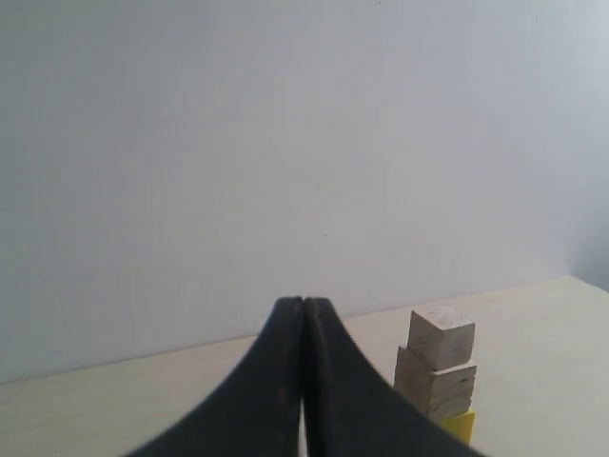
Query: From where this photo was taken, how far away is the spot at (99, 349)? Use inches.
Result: About 26.6in
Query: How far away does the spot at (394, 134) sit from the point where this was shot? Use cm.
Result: About 75.4cm
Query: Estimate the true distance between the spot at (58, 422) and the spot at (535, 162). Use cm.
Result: About 88.4cm
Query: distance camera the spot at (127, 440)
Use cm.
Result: About 55.3cm
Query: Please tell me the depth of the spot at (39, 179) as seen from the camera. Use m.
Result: About 0.570m
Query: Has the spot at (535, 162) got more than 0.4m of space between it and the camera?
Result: Yes
